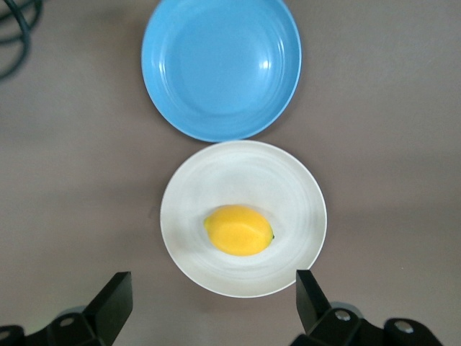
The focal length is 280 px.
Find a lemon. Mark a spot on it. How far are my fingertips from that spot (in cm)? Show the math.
Where the fingertips would meet: pixel (213, 275), depth ≈ 16.4 cm
Lemon: pixel (239, 231), depth ≈ 33.8 cm
Forward = object depth - fingertip depth = 33.8 - 16.4 = 17.4 cm
Right of the fingertips ≈ 1.9 cm
Down from the fingertips ≈ 0.9 cm
Straight-line distance = sqrt(forward^2 + right^2 + down^2) = sqrt(17.4^2 + 1.9^2 + 0.9^2) = 17.5 cm
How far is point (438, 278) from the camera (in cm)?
40.1
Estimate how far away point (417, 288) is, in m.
0.406
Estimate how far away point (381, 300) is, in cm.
41.3
